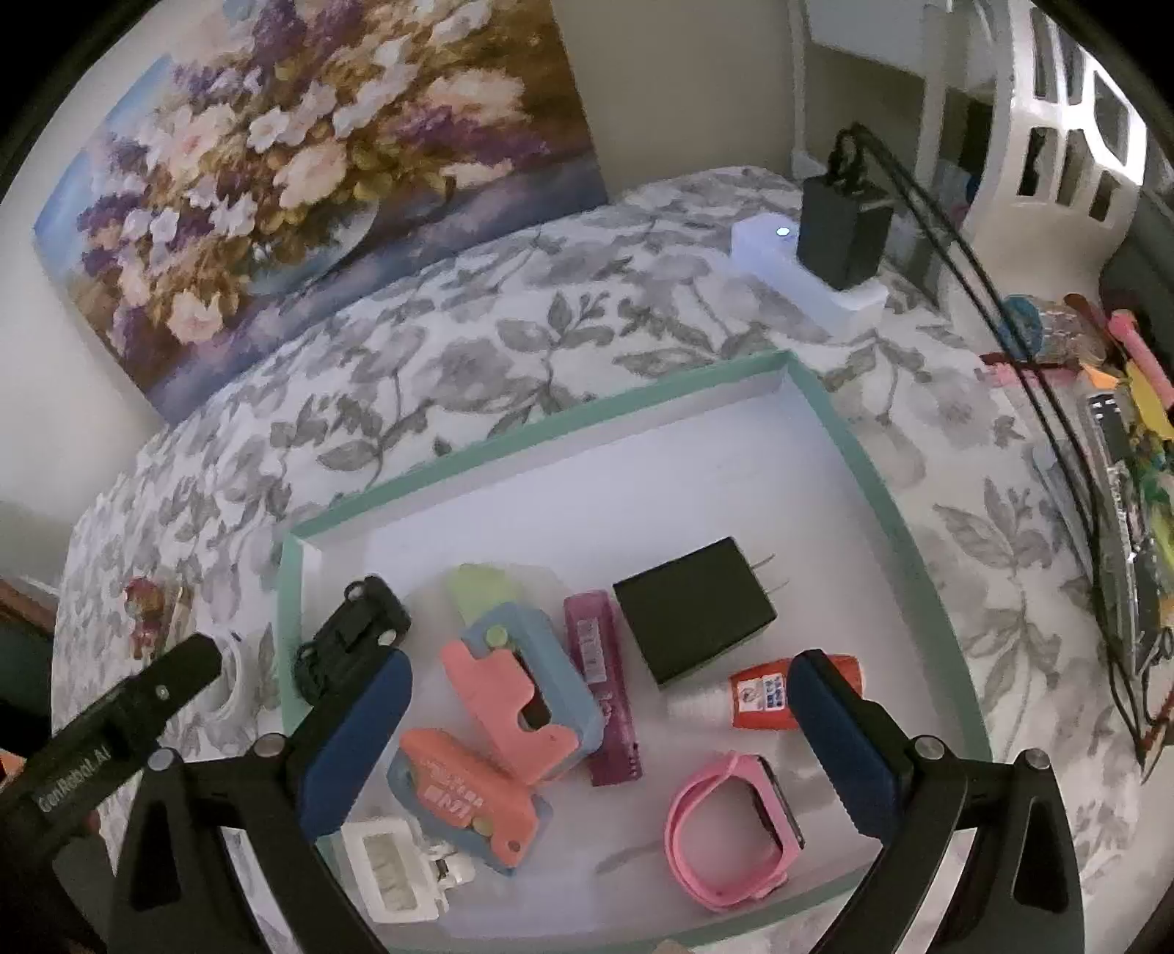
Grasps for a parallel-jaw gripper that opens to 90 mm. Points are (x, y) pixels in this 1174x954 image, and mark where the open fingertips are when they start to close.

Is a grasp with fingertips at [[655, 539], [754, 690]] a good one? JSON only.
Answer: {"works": true}

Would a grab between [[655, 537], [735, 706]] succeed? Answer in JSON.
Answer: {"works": true}

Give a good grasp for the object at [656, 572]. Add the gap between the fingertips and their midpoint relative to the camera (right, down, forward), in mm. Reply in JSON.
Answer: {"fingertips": [[661, 555], [731, 683]], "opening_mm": 62, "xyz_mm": [41, 41, 177]}

